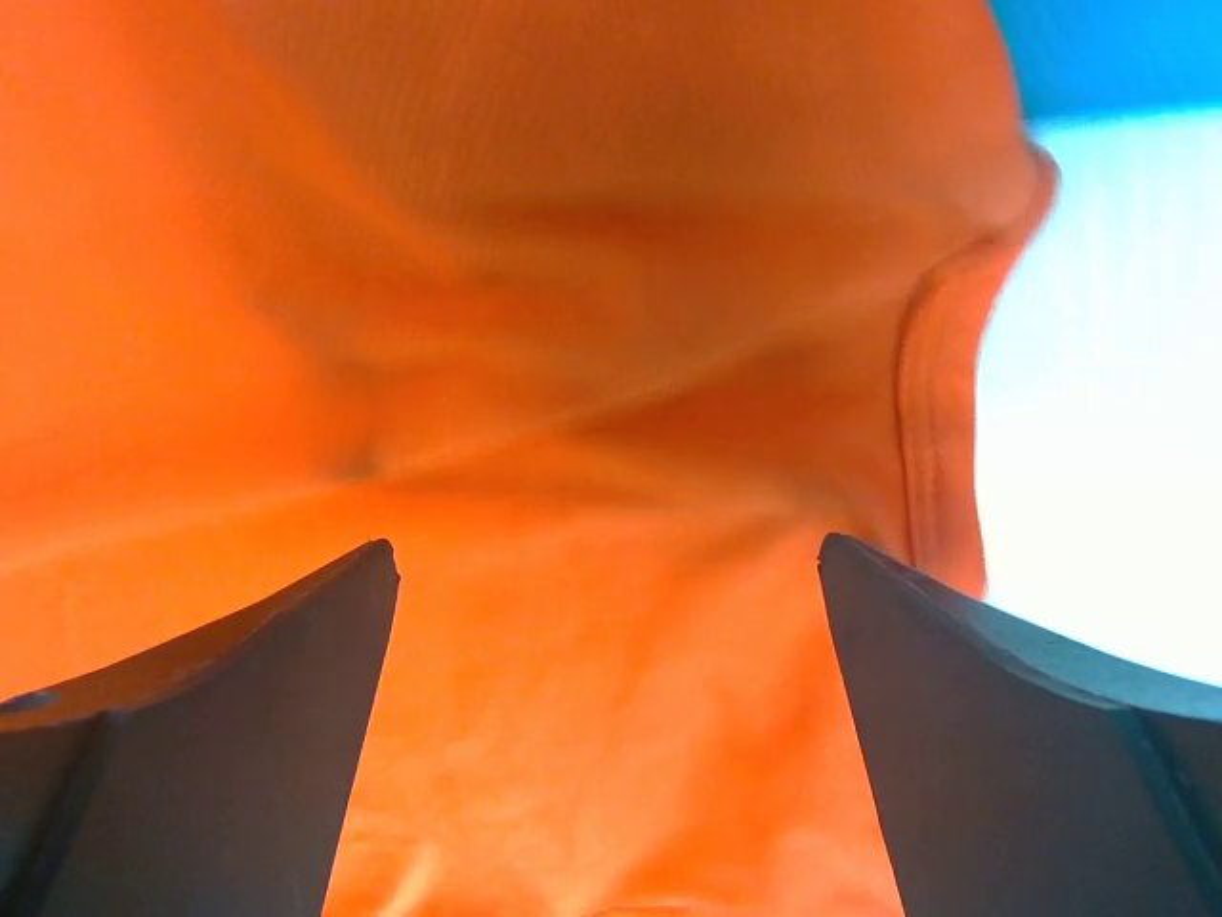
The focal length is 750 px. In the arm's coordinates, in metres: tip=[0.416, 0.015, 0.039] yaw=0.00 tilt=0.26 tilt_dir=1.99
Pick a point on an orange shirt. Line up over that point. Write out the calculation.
Orange shirt: at (587, 300)
Going straight down, the gripper lands at: (624, 446)
Gap right in the picture ≈ -0.009 m
Gap up in the picture ≈ 0.034 m
Picture right, in the arm's axes = (cos(yaw), sin(yaw)) = (cos(0.00), sin(0.00)) = (1.000, 0.000)
Picture up, in the arm's axes = (-sin(yaw), cos(yaw)) = (0.000, 1.000)
Move = gap right × picture right + gap up × picture up = -0.009 × (1.000, 0.000) + 0.034 × (0.000, 1.000) = (-0.009, 0.034) m
Goal = tip + move = (0.416, 0.015) + (-0.009, 0.034) = (0.407, 0.049) m
Distance to move = √((-0.009)² + 0.034²) = 0.035 m
Already lined up (within 0.02 m)? 0.035 ≥ 0.02, so no
